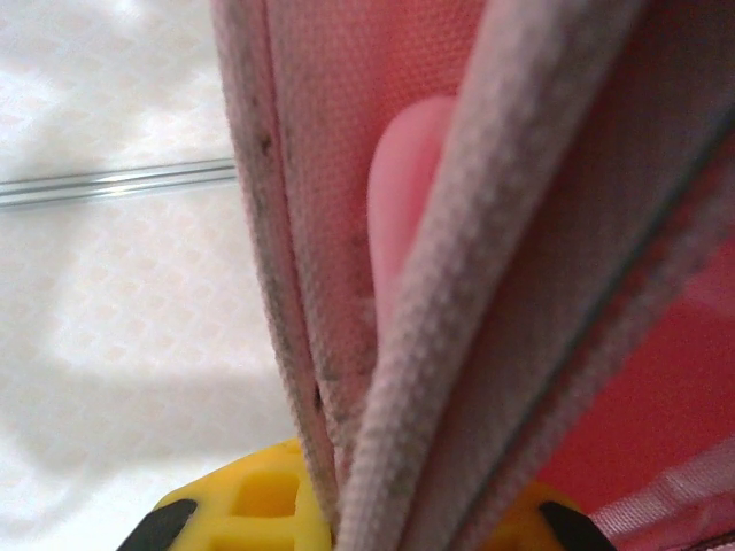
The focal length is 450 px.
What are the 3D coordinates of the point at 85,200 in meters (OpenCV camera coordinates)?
(-0.465, -0.130, 0.740)

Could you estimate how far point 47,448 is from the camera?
639 mm

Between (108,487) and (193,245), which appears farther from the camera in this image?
(193,245)

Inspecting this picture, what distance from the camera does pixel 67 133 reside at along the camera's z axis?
2.016 ft

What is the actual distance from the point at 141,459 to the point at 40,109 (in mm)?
503

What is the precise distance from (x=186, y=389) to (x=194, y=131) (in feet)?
1.35

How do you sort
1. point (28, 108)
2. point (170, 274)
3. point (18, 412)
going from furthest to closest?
point (170, 274) → point (18, 412) → point (28, 108)

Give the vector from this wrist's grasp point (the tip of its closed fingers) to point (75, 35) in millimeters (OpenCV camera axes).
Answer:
(-305, -291, 374)

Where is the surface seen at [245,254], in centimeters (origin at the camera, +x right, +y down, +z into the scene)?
(-22.1, -4.5, 81.8)

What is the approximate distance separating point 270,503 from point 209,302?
2.459ft

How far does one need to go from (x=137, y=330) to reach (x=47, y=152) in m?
0.29

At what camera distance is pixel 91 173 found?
73.2cm

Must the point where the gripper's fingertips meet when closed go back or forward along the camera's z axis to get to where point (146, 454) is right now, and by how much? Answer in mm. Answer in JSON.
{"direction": "forward", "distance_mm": 588}

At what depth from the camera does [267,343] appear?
79.0 centimetres

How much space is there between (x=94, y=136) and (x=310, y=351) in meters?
0.72

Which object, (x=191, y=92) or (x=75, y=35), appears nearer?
(x=75, y=35)

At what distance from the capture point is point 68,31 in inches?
18.16

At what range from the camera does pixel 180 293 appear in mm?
761

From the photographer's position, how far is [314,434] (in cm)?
6.4

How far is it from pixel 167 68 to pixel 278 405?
1.745 feet

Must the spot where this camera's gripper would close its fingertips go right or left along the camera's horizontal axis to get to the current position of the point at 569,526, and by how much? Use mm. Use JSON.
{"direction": "right", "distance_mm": 25}

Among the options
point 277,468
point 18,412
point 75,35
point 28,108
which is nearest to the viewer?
point 277,468

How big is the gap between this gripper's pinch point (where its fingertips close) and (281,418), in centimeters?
71.6

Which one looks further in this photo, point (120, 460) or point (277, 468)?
point (120, 460)

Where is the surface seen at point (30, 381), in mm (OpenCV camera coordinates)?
(-492, 150, 653)

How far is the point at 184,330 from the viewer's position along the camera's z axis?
74.8cm

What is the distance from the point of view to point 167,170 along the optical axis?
78.4 centimetres
